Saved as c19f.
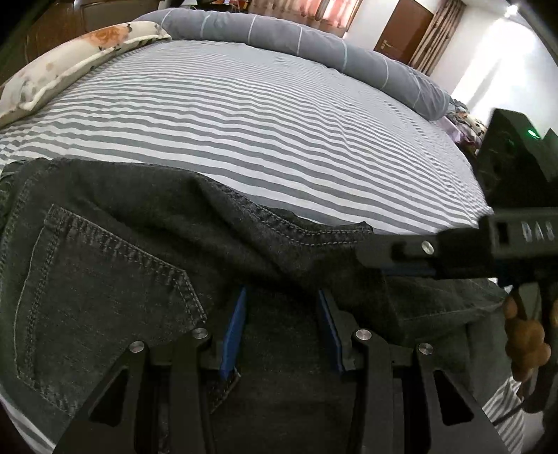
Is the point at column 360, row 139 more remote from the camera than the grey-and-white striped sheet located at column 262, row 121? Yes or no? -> Yes
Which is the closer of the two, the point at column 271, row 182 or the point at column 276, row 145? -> The point at column 271, row 182
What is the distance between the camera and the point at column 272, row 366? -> 9.4cm
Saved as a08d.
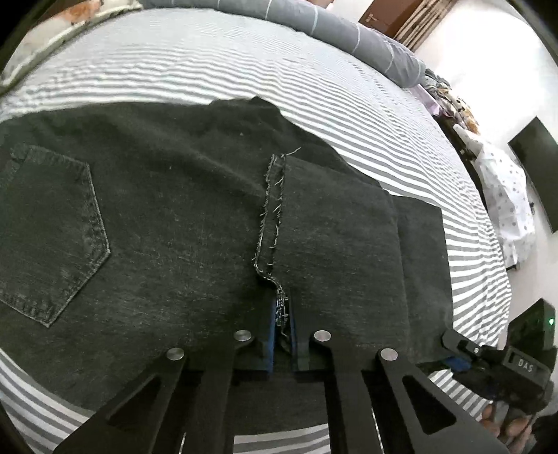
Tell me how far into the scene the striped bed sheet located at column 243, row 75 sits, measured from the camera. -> 23.6cm
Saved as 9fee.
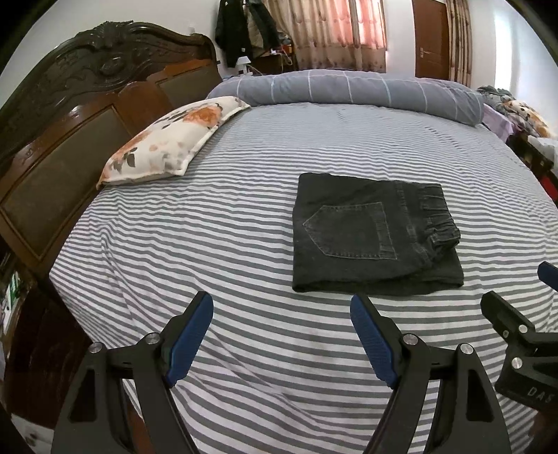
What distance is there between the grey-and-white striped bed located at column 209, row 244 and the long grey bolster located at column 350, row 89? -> 94.8cm
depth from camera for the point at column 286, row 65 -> 213.6cm
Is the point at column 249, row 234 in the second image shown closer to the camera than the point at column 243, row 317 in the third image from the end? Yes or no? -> No
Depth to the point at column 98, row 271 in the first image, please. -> 9.5cm
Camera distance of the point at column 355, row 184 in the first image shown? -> 21.1cm
